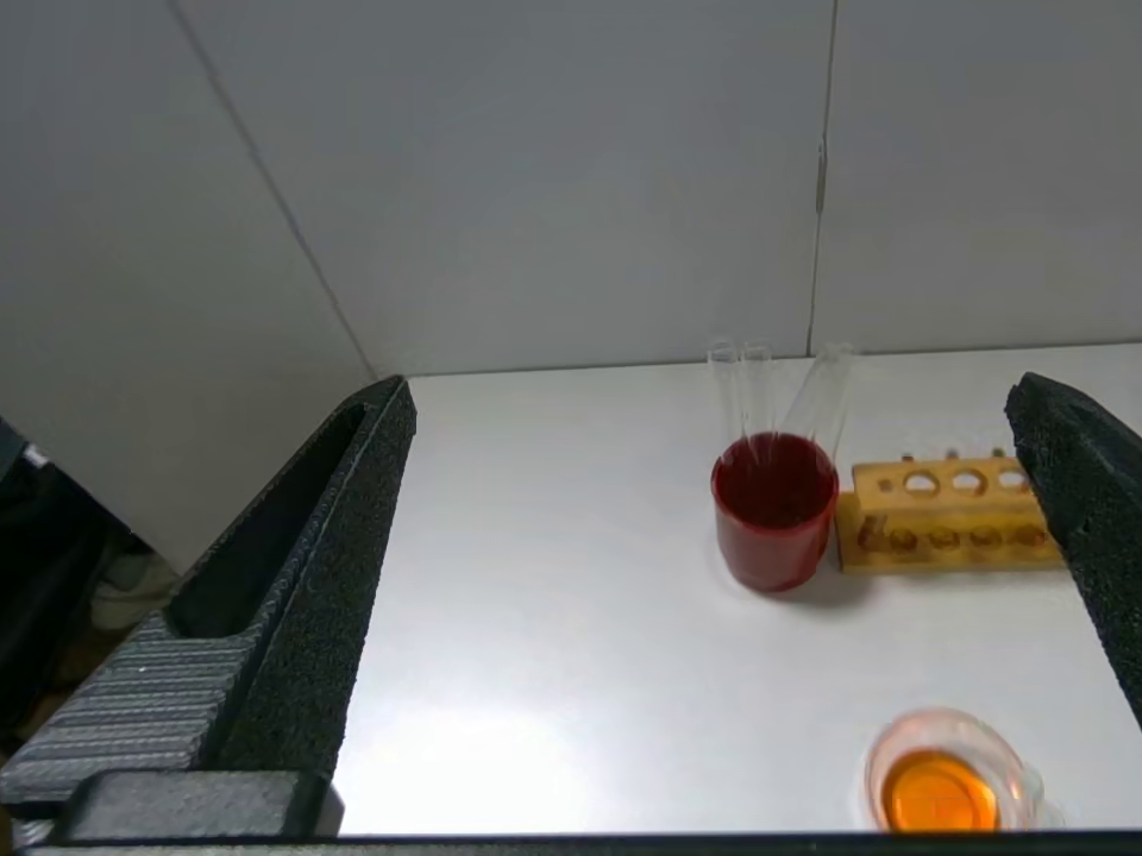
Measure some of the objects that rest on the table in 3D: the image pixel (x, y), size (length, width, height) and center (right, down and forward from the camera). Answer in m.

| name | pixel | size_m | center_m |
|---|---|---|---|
| red cup | [775, 495] | [0.085, 0.079, 0.086] | [0.141, 0.065, 0.523] |

